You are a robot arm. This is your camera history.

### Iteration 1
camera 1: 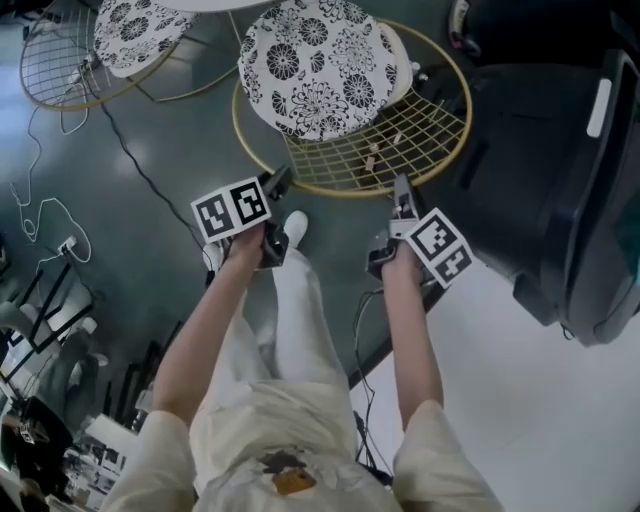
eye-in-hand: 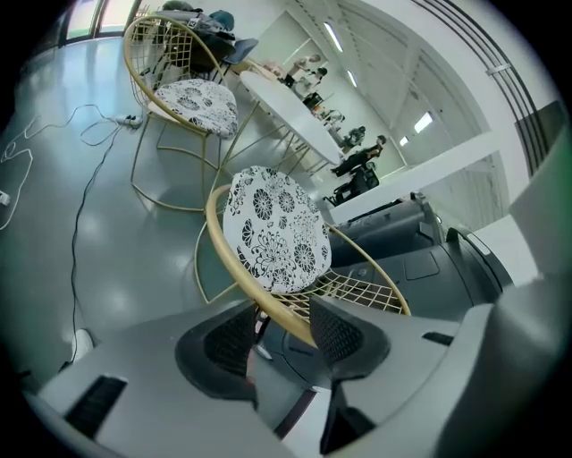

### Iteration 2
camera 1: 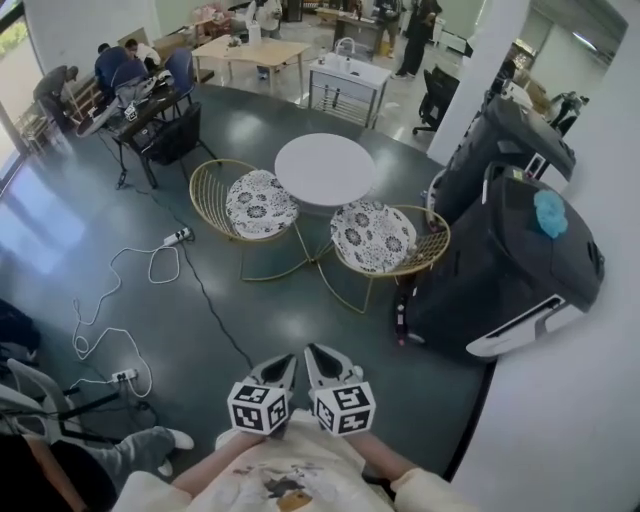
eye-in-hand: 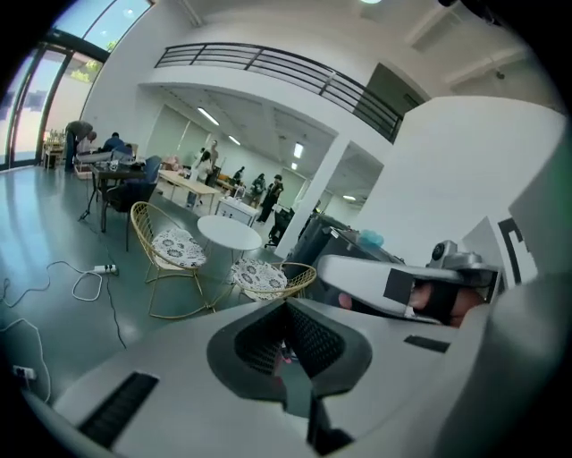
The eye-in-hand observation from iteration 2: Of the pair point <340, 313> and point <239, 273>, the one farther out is point <239, 273>.
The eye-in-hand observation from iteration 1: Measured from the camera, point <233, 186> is 33 cm away.
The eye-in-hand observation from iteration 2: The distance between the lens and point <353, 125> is 198 cm.
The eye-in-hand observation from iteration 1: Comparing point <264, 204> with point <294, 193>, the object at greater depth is point <294, 193>.
